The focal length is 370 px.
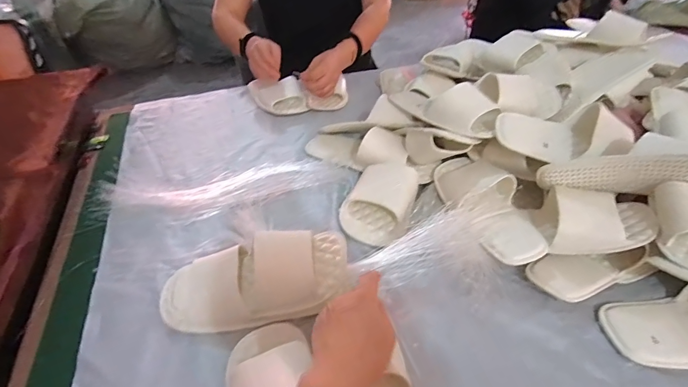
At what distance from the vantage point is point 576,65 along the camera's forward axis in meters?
0.721

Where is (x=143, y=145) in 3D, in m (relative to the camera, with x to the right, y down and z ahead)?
(-0.418, -0.100, 0.781)

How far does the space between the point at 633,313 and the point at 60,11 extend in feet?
9.007

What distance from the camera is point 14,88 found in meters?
0.729

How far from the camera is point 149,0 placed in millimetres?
2375

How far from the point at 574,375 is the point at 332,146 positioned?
0.535m

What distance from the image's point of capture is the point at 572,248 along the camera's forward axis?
1.618ft

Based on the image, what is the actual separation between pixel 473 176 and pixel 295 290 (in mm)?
351

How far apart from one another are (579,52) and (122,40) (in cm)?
240.9

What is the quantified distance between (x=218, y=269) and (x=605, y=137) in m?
0.564

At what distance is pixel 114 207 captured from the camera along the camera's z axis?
24.82 inches

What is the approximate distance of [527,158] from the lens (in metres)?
0.572

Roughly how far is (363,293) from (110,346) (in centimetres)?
33.2

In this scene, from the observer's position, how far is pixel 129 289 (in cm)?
50.7

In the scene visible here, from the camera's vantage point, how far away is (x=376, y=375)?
1.050 feet

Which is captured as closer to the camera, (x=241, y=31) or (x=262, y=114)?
(x=262, y=114)

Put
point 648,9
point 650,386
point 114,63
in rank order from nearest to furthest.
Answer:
point 650,386, point 648,9, point 114,63

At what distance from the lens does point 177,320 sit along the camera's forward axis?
46.4 cm

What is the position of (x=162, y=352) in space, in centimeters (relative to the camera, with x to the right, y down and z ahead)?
(-21.8, 19.1, 44.8)

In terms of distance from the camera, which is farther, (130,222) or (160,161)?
(160,161)

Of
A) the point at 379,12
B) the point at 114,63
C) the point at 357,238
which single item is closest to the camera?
the point at 357,238

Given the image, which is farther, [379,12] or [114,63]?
[114,63]

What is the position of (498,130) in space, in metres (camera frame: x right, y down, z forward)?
(0.236, -0.096, 0.569)
